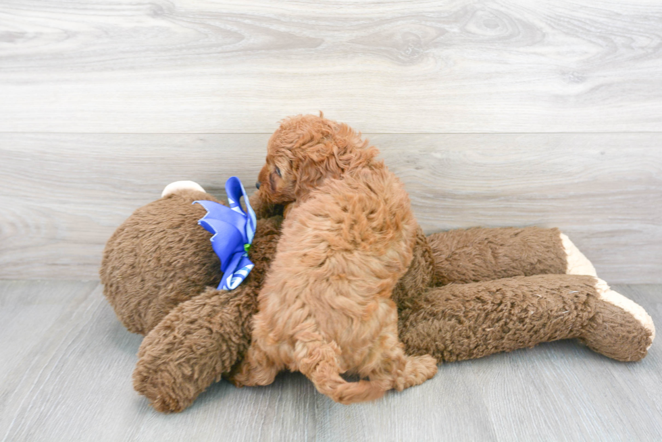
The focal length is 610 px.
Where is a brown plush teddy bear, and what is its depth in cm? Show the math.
Pixel: (428, 299)
Edge pixels: (104, 291), (647, 315)
Apparent size = √((647 − 104)² + (315 − 291)²) = 544 px
Actual size ≈ 63.4 cm
Depth = focal length × actual size ÷ apparent size = 610 × 63.4 ÷ 544 = 71.1 cm
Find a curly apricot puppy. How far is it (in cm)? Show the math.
Pixel: (334, 267)
Edge pixels: (325, 119), (340, 401)
Apparent size = √((340 − 325)² + (401 − 119)²) = 282 px
Actual size ≈ 28.8 cm
Depth = focal length × actual size ÷ apparent size = 610 × 28.8 ÷ 282 = 62.3 cm
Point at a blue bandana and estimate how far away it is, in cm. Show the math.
Pixel: (231, 233)
Edge pixels: (228, 179), (235, 287)
Apparent size = √((235 − 228)² + (287 − 179)²) = 108 px
Actual size ≈ 11.9 cm
Depth = focal length × actual size ÷ apparent size = 610 × 11.9 ÷ 108 = 67.2 cm
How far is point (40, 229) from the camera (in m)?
0.869
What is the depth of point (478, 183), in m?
0.828
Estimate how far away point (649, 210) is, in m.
0.844
